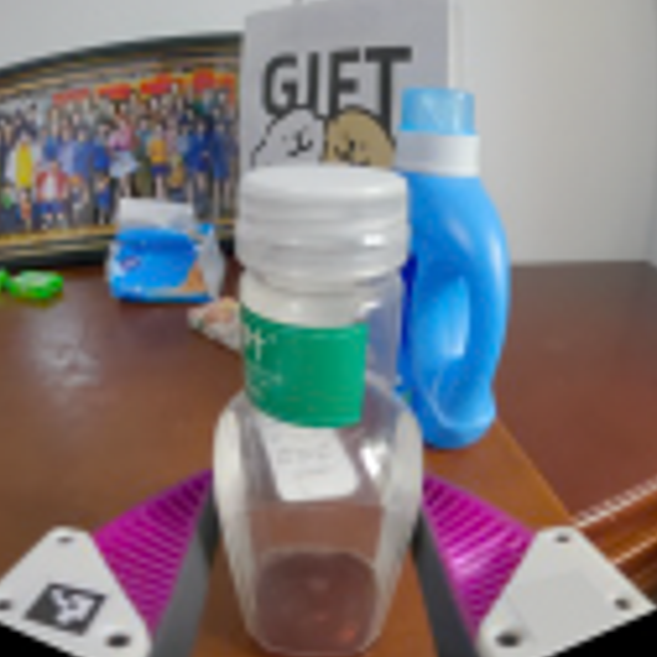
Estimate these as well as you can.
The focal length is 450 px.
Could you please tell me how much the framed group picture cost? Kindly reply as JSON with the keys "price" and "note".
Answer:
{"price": null, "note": "I'm sorry, but the price of the framed picture can't be determined from the photo."}
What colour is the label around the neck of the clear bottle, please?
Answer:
The label around the bottle's neck is green.
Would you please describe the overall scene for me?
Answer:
A gripper with two ribbed fingers is positioned around a clear bottle above a brown table. Behind the bottle are a plastic container with a handle, a bag with printed lettering and cartoon animals, and a framed picture of a large group of people. A small package and a few other small items also rest on the table, with a plain wall in the background.
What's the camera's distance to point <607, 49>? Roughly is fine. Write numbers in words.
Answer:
Twenty-eight inches
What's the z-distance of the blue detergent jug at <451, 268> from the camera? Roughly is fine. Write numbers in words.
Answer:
Eleven inches
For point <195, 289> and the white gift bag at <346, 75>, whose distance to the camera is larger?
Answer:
Point <195, 289>
